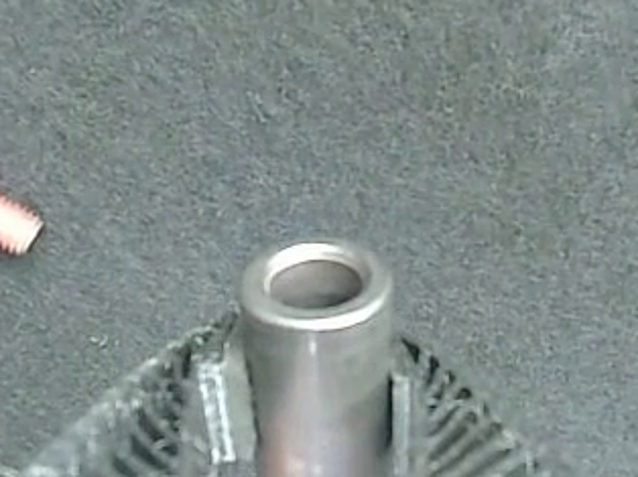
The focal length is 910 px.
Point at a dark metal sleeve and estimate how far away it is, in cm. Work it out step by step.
Location: (320, 386)
Edge pixels: (253, 391), (389, 386)
Apparent span = sqrt((389 - 253)**2 + (391 - 386)**2) = 136 px
Physical span ~ 1.8 cm
Depth = focal length * physical span / apparent span = 910 * 1.8 / 136 = 12.0 cm
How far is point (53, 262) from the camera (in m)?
0.20
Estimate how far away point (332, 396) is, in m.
0.12
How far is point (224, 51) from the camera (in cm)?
18.6
